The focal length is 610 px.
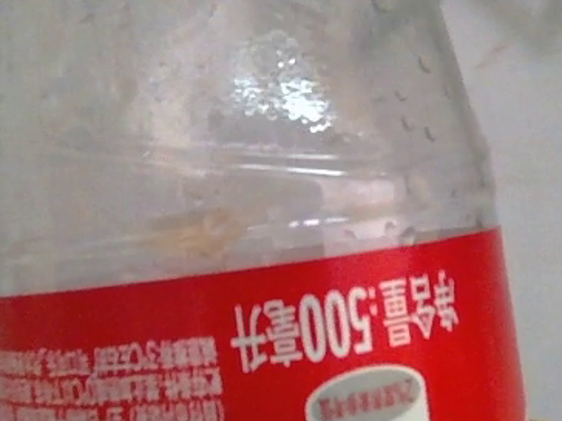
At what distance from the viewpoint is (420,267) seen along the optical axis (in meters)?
0.051

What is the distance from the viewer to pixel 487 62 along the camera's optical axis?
22.1 cm

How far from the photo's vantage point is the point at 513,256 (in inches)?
8.30

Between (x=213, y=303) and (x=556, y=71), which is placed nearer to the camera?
(x=213, y=303)

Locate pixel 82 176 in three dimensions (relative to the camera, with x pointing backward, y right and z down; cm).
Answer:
(-5.3, -1.7, -0.3)

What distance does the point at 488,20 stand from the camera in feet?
0.736

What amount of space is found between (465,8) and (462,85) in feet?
0.107

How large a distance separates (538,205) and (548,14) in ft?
0.254

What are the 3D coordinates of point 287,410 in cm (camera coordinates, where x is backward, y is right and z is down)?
(-4.6, 0.1, 1.6)

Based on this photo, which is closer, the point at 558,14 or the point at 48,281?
the point at 48,281

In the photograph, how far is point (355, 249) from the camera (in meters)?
0.050

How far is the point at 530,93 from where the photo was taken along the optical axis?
225 mm

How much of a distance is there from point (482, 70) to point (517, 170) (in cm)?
3.9

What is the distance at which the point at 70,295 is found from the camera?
4.9 cm

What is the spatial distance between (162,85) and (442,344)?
3.4 centimetres

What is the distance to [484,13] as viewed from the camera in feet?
0.735

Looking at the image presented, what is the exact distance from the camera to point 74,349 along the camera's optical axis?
1.92 inches

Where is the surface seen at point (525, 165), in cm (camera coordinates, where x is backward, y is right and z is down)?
(-21.9, 8.9, -1.6)
